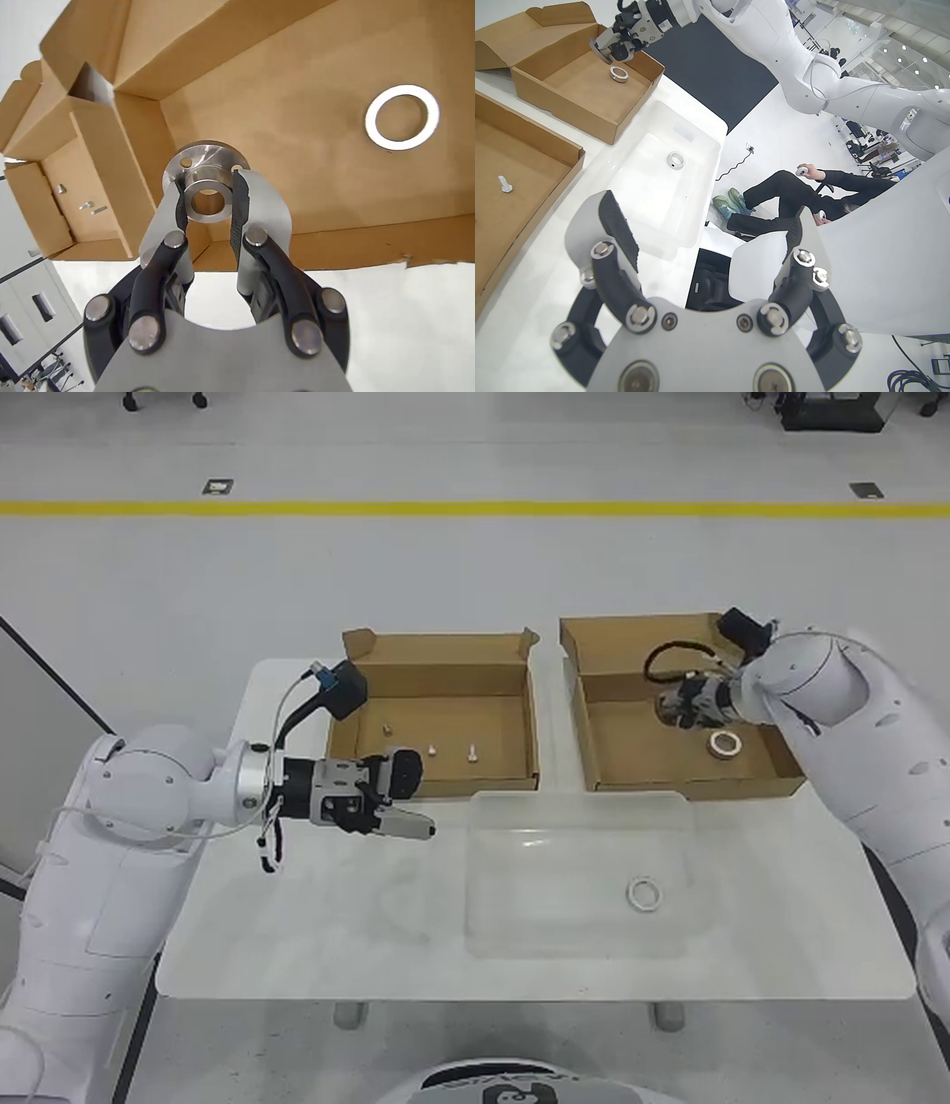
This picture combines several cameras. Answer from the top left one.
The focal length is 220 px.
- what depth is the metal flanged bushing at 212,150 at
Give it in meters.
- 0.119 m.
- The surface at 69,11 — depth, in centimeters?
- 23.5 cm.
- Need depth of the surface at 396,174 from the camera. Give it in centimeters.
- 18.9 cm.
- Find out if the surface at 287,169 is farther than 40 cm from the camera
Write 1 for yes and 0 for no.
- 0
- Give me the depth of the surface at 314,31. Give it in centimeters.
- 17.7 cm.
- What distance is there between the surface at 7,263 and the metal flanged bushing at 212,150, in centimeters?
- 106.1 cm.
